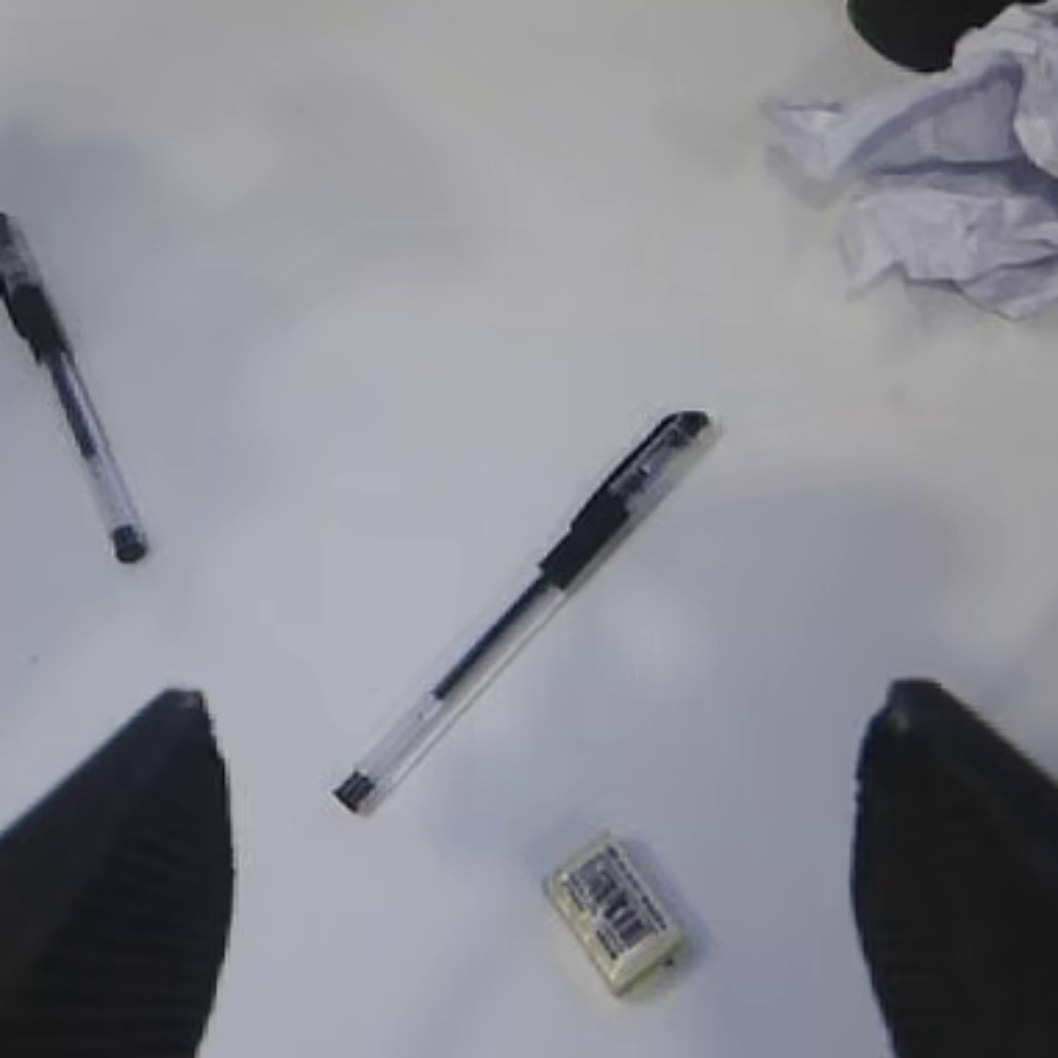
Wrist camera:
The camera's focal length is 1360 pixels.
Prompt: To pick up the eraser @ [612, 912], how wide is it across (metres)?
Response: around 0.024 metres

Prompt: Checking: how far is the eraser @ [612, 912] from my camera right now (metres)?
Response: around 0.334 metres

